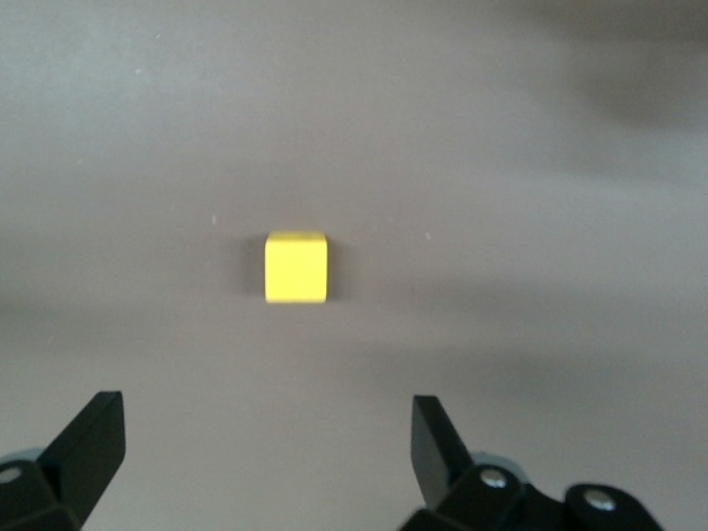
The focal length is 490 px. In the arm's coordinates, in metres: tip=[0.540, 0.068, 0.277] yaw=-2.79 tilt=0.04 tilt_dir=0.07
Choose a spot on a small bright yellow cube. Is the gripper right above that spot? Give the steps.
Small bright yellow cube: pixel (295, 255)
Where the gripper would land: (299, 271)
Offset right in the image: about -0.003 m
Offset up in the image: about 0.014 m
Image right, in the arm's axes = (cos(yaw), sin(yaw)) = (cos(-2.79), sin(-2.79)) = (-0.939, -0.344)
Image up, in the arm's axes = (-sin(yaw), cos(yaw)) = (0.344, -0.939)
Move = offset right * image right + offset up * image up = -0.003 * (-0.939, -0.344) + 0.014 * (0.344, -0.939) = (0.008, -0.012) m
Goal = tip + move = (0.540, 0.068) + (0.008, -0.012) = (0.548, 0.056) m
Length of the move = sqrt(0.008^2 + (-0.012)^2) = 0.014 m
Lined up (within 0.02 m)? 0.014 < 0.02, so yes
